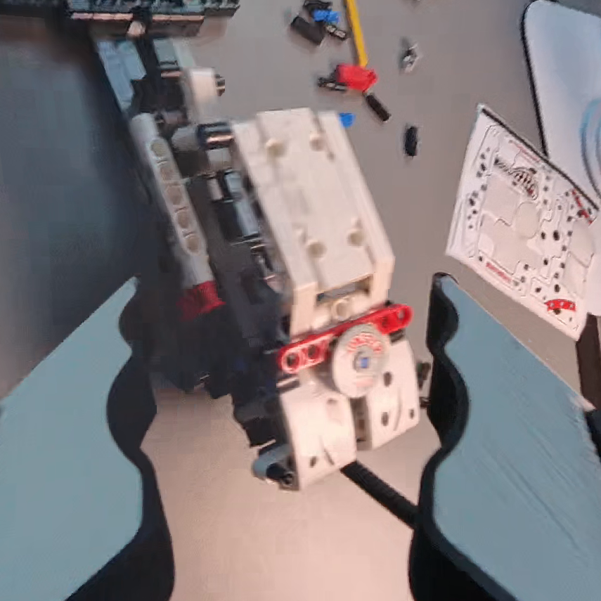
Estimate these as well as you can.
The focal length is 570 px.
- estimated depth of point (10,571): 6 cm
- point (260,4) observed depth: 28 cm
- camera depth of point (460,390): 10 cm
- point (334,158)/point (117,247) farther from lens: Point (117,247)
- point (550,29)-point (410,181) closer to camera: Point (410,181)
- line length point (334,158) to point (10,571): 15 cm
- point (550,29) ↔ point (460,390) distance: 41 cm
